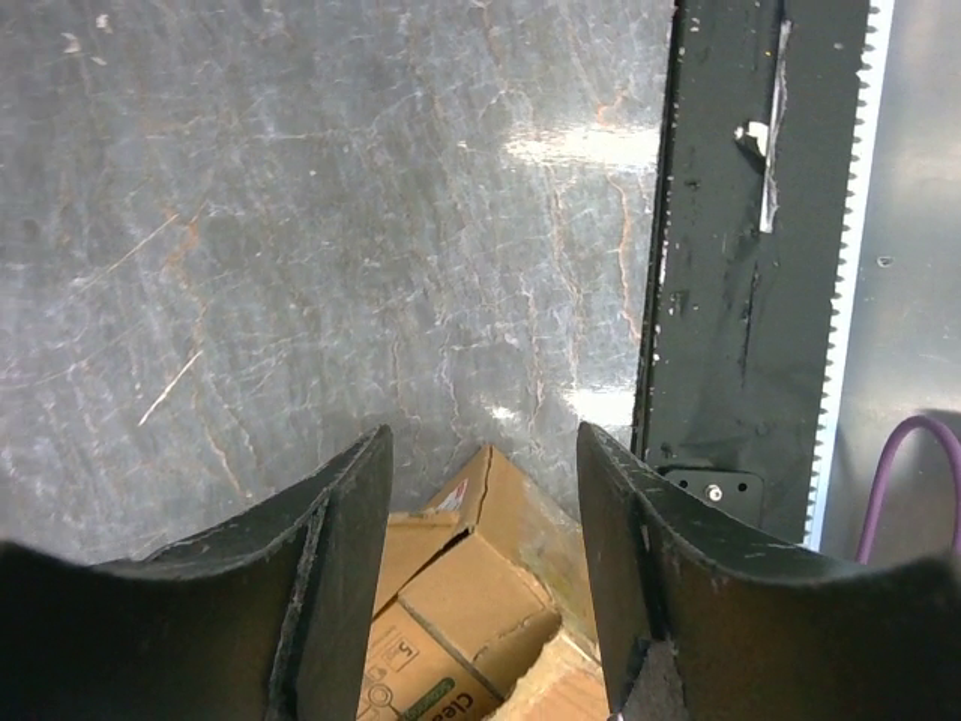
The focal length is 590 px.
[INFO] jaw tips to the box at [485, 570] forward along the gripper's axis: 1.8cm
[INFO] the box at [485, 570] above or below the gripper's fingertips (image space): below
